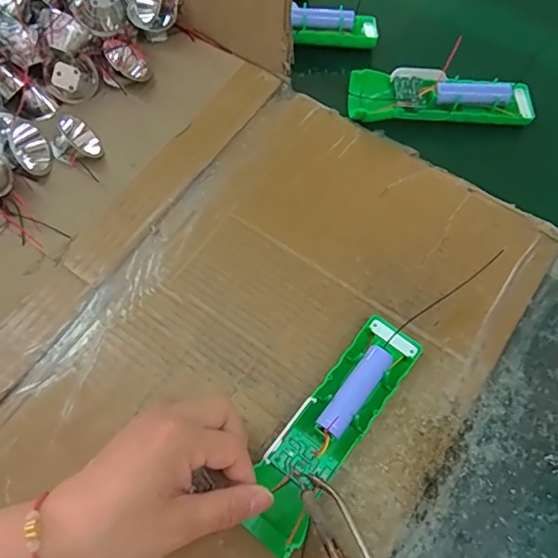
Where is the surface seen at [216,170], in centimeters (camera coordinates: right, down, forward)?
(-5.2, -9.0, 41.5)

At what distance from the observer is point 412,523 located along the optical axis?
0.317 meters

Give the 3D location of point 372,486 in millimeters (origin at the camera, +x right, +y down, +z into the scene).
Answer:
(60, 134, 324)

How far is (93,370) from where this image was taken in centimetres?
35.3

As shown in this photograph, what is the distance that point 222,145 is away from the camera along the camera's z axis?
16.64 inches

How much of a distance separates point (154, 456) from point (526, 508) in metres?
0.238

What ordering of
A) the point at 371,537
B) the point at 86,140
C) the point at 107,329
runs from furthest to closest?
1. the point at 86,140
2. the point at 107,329
3. the point at 371,537

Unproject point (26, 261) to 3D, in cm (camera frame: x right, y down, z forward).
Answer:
(-18.9, -1.3, 37.6)

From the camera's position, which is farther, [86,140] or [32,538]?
[86,140]

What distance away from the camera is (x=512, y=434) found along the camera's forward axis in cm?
33.7

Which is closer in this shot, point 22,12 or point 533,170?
point 22,12

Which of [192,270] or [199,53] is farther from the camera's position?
[199,53]

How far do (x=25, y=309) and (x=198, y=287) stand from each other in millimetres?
124

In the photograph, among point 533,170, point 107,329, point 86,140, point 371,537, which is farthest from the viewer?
point 533,170

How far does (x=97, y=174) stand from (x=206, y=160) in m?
0.089

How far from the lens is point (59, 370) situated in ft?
1.155

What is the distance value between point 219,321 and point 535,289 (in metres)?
0.232

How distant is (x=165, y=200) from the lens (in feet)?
1.319

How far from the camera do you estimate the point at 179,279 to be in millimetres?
383

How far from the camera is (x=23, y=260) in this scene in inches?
14.82

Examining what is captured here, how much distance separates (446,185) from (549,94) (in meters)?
0.267

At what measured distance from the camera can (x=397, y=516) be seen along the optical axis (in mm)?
316

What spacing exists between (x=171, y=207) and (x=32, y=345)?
14.4cm
